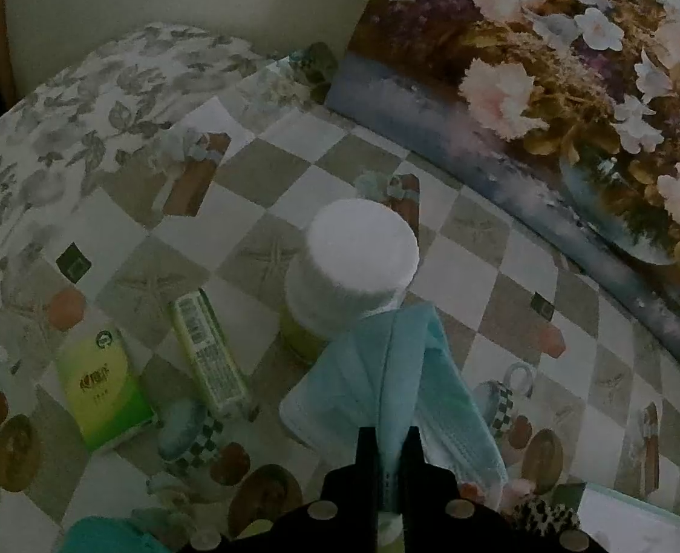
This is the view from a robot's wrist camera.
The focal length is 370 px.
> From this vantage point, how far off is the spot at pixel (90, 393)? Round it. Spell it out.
Seventeen centimetres.
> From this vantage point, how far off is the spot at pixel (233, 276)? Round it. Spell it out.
Twenty-five centimetres.
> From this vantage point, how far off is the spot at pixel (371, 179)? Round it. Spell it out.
Thirty-two centimetres.
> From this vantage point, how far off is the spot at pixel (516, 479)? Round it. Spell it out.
Twenty-one centimetres.
